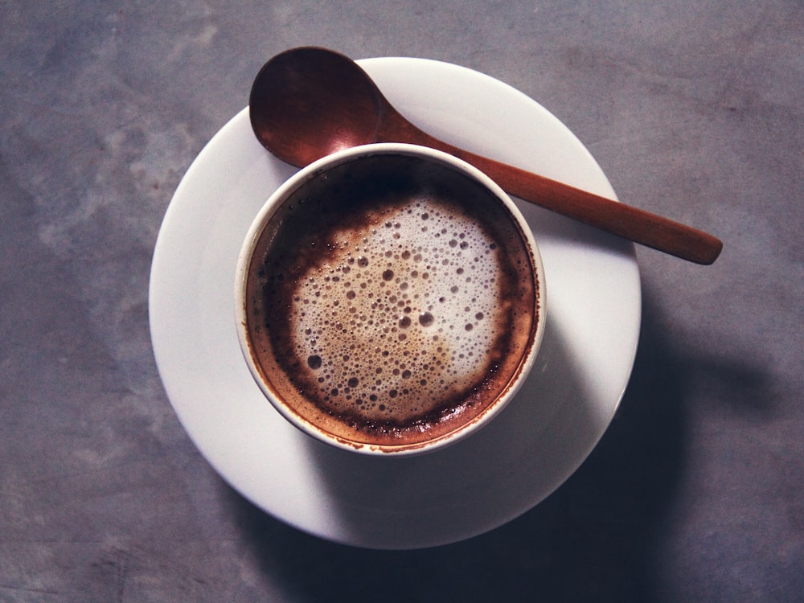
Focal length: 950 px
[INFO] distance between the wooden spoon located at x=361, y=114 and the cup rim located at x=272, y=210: 4.5 cm
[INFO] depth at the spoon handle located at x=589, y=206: 27.3 cm
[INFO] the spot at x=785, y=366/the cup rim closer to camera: The cup rim
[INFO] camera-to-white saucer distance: 28.8 cm
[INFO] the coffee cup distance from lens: 27.4 cm
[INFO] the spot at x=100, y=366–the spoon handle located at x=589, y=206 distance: 19.0 cm
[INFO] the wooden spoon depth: 28.2 cm
